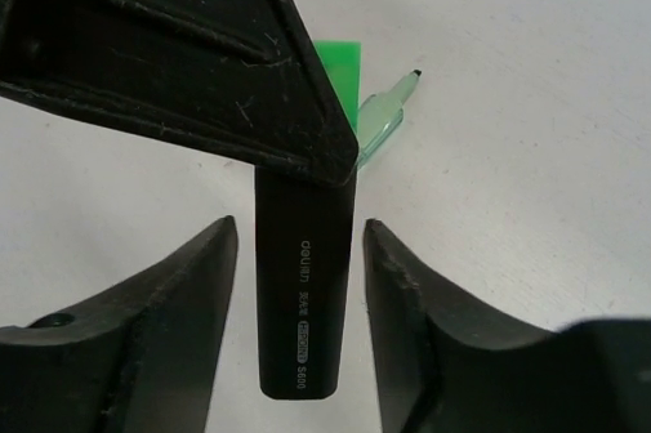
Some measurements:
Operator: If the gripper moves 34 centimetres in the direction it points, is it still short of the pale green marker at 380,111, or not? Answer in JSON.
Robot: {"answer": false}
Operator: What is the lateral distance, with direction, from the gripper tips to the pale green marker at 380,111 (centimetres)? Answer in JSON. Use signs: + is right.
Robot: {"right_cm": 4.4}
